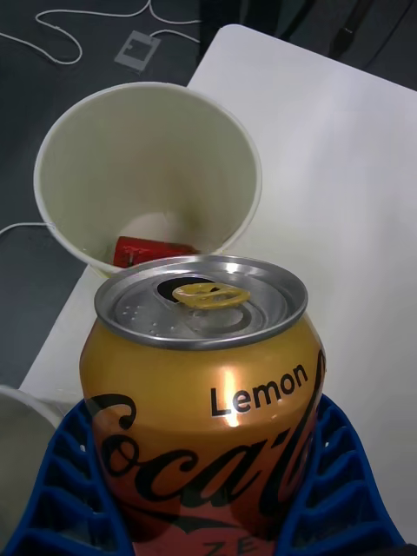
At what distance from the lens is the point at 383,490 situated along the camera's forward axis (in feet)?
1.499

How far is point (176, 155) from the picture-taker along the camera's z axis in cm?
42.1

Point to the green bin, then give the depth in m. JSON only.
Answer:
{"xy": [230, 140], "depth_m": 0.351}

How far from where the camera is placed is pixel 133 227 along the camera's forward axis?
512mm

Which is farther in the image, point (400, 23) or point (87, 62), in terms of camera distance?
point (400, 23)

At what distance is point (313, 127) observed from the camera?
0.643 m

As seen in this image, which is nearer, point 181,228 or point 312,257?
point 181,228

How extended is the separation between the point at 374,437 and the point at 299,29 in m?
1.965

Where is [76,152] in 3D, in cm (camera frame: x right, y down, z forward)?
(-13.6, -13.3, 35.3)

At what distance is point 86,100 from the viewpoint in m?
0.331

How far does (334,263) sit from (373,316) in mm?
102

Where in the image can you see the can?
(205,383)

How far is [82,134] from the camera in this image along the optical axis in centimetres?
34.9

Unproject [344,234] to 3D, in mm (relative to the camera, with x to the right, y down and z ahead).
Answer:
(232, -77, 576)

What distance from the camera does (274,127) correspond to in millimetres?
636

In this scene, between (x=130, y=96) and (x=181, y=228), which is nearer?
(x=130, y=96)

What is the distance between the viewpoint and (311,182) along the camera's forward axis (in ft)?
1.979

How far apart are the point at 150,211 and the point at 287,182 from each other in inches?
9.84

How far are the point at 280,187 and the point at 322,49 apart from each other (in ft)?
5.096
